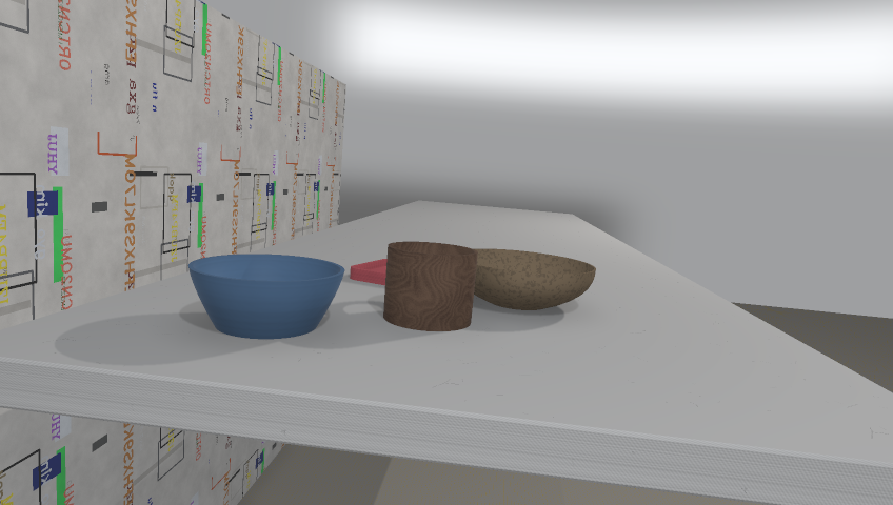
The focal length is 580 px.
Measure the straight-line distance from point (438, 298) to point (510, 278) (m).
~0.082 metres.
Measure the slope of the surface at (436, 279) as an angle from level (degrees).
~90°.
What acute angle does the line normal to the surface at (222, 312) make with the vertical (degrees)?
~65°.
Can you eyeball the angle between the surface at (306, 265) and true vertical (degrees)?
~15°.
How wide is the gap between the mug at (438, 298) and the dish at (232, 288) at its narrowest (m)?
~0.037 metres.
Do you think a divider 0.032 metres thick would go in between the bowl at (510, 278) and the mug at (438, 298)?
No.
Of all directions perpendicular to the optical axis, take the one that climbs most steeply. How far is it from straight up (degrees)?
~8°.
